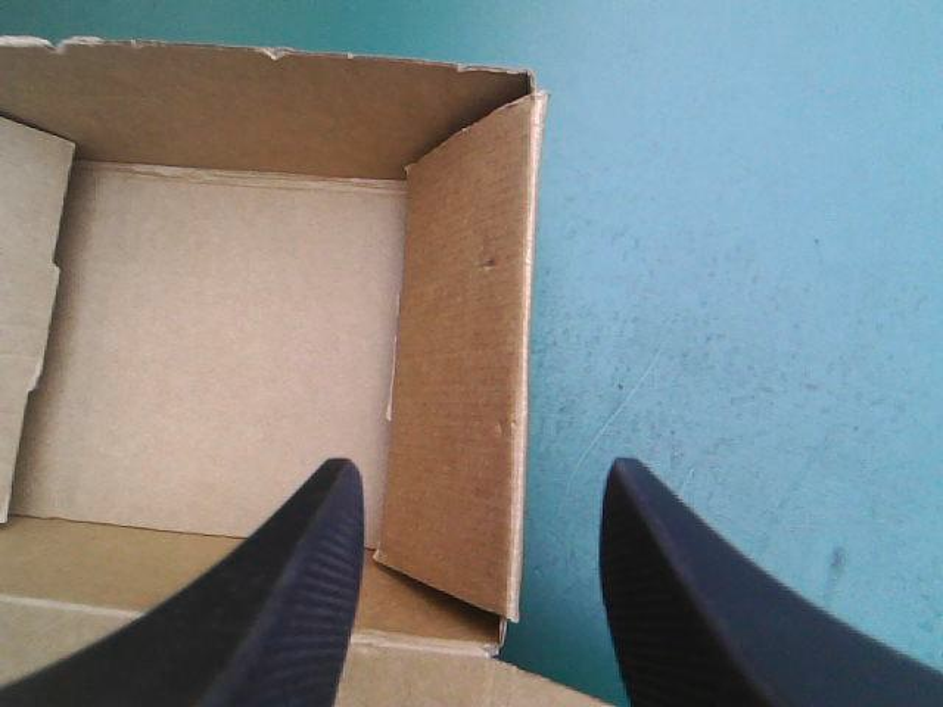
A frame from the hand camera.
Operator: The box near (283, 286) — how far ahead of the fingertips along the approach axis? Answer in a sentence.
Robot: The along-axis distance from the fingertips to the box near (283, 286) works out to 0.200 metres.
Operator: Does the end effector have to travel left to line up with the box near (283, 286)? (yes/no)
Robot: Yes.
